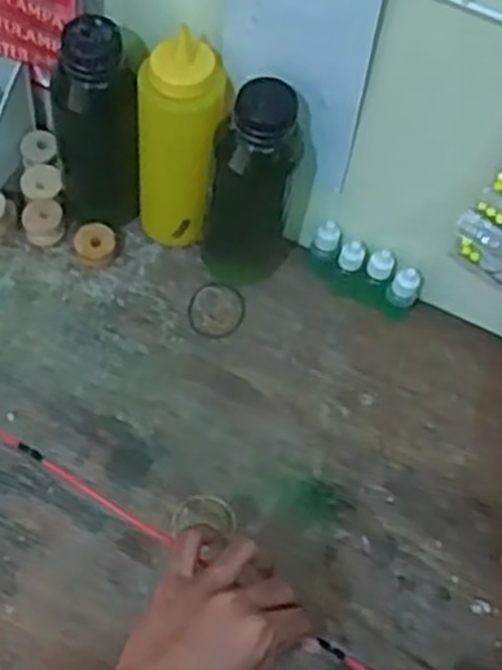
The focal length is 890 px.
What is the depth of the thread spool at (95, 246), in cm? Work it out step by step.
Opposite edges: (72, 243), (118, 243)
Actual size ≈ 3.7 cm
Apparent size = 118 - 72 = 46 px
Distance = focal length * actual size / apparent size = 890 * 3.7 / 46 = 71.6 cm
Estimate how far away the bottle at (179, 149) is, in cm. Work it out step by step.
Opposite edges: (184, 25), (184, 246)
Actual size ≈ 16.5 cm
Apparent size = 246 - 25 = 221 px
Distance = focal length * actual size / apparent size = 890 * 16.5 / 221 = 66.4 cm
